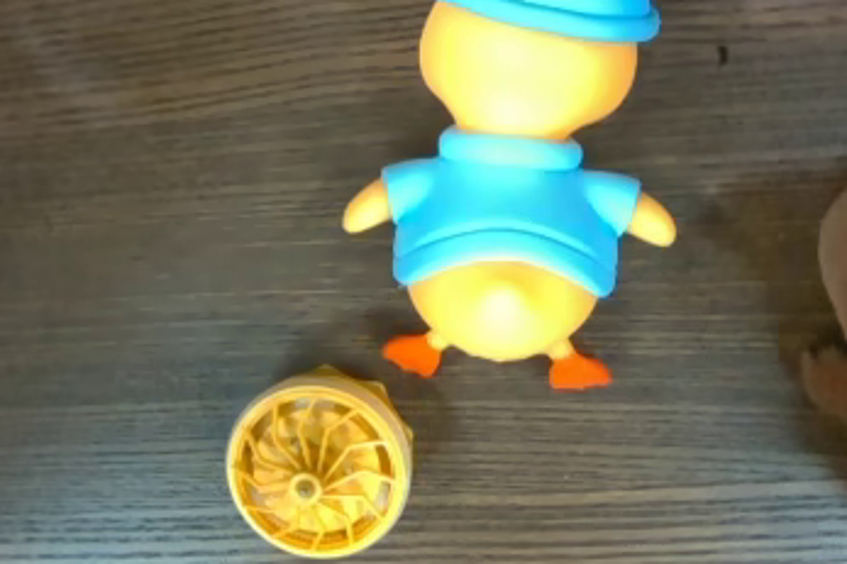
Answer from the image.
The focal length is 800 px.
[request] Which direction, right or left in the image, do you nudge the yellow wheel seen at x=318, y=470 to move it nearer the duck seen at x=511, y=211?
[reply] right
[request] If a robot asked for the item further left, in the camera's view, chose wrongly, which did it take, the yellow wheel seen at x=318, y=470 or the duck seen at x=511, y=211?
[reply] the duck
